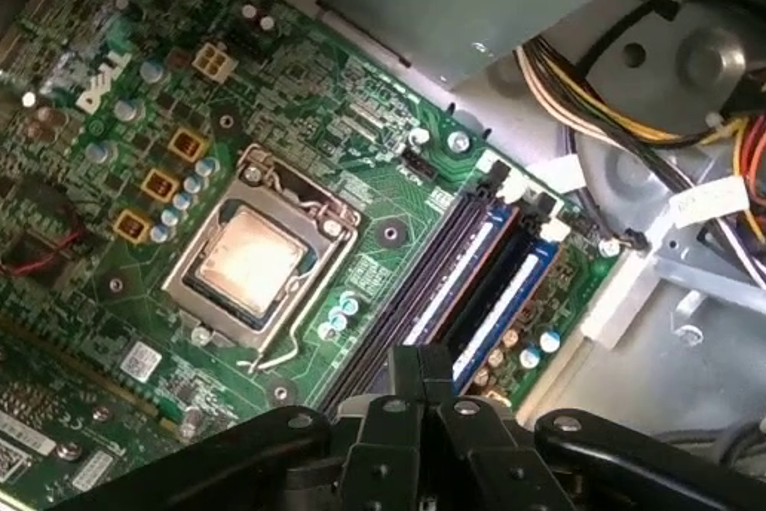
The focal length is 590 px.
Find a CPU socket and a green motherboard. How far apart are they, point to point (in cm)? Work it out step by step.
CPU socket: at (266, 254), depth ~ 21.8 cm
Green motherboard: at (70, 351), depth ~ 22.3 cm
Gap across the image ~ 8.5 cm
Depth gap = 22.3 - 21.8 = 0.5 cm
Straight-line distance = sqrt(gap across the image**2 + depth gap**2) = sqrt(8.5**2 + 0.5**2) = 8.5 cm
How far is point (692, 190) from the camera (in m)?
0.204
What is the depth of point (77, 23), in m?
0.217
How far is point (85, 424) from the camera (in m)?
0.192
